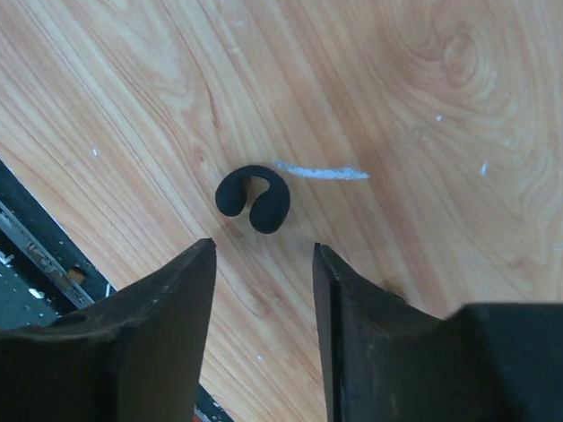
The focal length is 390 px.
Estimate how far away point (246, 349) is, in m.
0.18
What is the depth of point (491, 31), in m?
0.11
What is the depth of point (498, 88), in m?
0.12
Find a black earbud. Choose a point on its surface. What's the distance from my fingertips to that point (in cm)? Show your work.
Where the fingertips would meet: at (262, 251), depth ≈ 14.9 cm
Black earbud: at (269, 209), depth ≈ 14.1 cm
Ahead = object depth - fingertip depth = 14.1 - 14.9 = -0.8 cm
Right of the fingertips ≈ 0.3 cm
Down from the fingertips ≈ -1.6 cm
Distance = √(ahead² + right² + down²) = √((-0.8)² + 0.3² + (-1.6)²) = 1.8 cm
